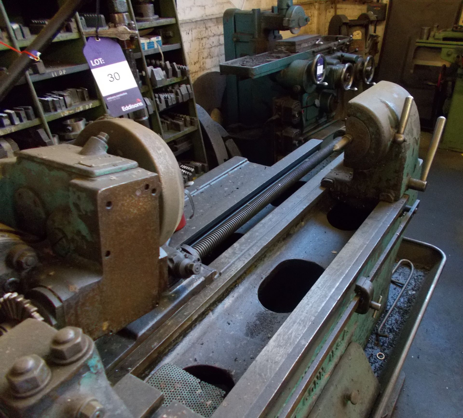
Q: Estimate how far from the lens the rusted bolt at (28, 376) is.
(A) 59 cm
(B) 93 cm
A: (A) 59 cm
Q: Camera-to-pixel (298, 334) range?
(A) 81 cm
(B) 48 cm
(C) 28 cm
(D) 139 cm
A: (A) 81 cm
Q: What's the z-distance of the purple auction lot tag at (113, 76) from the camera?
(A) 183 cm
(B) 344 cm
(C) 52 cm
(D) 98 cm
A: (D) 98 cm
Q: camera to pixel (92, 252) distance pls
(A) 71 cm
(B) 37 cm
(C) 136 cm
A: (A) 71 cm
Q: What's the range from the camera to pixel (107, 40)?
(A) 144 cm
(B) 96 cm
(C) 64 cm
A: (B) 96 cm
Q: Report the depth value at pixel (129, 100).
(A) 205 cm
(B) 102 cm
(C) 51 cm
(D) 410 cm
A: (B) 102 cm
